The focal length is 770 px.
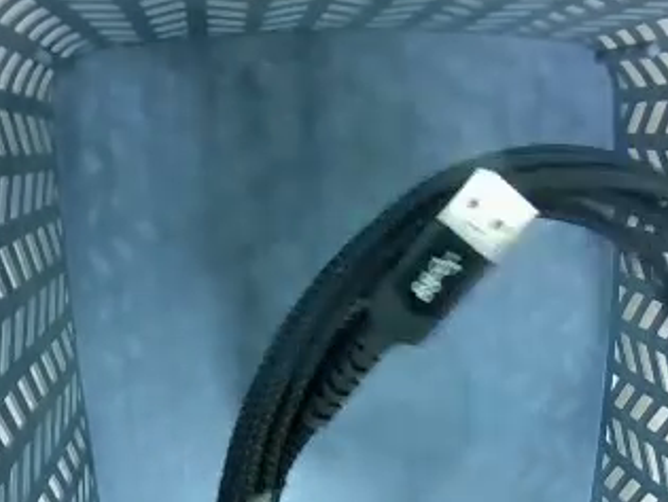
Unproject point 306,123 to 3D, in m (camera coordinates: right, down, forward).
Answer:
(-0.009, -0.043, 0.258)

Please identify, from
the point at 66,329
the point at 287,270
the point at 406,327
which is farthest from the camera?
the point at 287,270

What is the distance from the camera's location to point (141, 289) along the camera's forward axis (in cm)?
25.7

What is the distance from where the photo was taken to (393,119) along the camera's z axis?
0.860 ft

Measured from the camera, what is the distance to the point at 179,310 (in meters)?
0.261

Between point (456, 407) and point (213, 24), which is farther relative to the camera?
point (456, 407)

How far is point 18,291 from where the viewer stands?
0.193 metres

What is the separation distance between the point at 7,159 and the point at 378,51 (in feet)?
0.422

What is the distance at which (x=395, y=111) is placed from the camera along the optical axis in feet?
0.859

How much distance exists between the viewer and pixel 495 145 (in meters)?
0.269

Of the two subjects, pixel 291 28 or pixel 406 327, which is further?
pixel 291 28

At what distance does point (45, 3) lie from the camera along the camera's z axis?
0.163m

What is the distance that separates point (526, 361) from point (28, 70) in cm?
20.2

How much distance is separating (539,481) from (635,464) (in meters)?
0.044

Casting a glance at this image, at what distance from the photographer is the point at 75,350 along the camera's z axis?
0.255 metres

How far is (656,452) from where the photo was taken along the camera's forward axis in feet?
0.826

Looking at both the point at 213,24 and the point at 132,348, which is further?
the point at 132,348

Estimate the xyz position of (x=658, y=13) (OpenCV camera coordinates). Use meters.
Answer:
(0.095, -0.071, 0.205)

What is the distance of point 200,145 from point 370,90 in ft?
0.198

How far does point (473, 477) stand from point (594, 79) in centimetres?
15.9

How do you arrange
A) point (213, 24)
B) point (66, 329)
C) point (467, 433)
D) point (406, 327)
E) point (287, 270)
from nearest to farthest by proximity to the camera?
point (406, 327) → point (213, 24) → point (66, 329) → point (287, 270) → point (467, 433)

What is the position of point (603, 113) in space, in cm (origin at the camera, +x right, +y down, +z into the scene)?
(10.1, -5.3, 27.3)

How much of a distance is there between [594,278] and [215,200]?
144 mm
